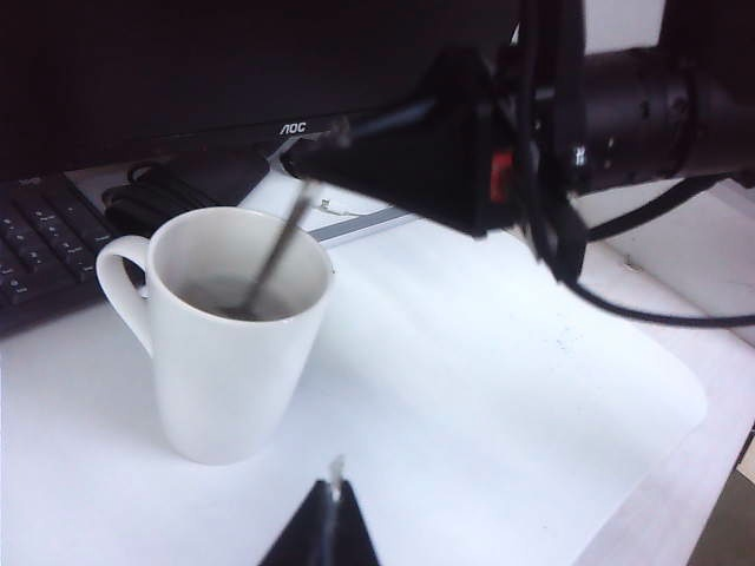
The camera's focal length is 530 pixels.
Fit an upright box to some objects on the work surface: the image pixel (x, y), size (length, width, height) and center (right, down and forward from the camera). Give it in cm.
- white mug: [223, 384], [15.0, 7.7, 12.3], [-10.5, 1.8, 29.2] cm

